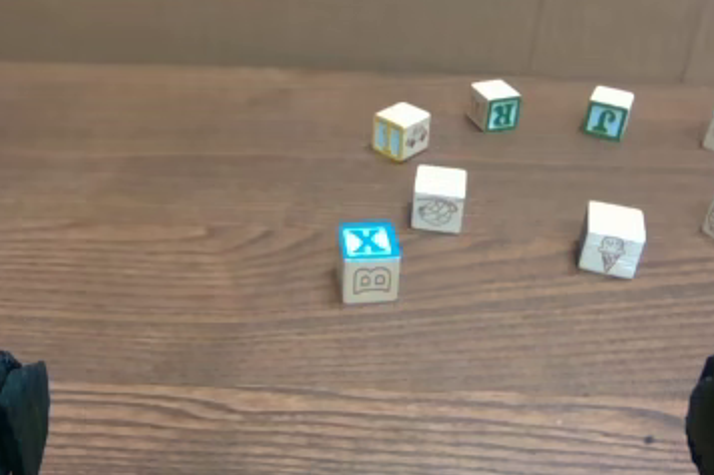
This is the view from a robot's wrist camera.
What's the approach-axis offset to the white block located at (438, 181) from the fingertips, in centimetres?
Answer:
28.2 centimetres
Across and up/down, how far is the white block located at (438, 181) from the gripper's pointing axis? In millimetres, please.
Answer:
right by 56 millimetres and down by 115 millimetres
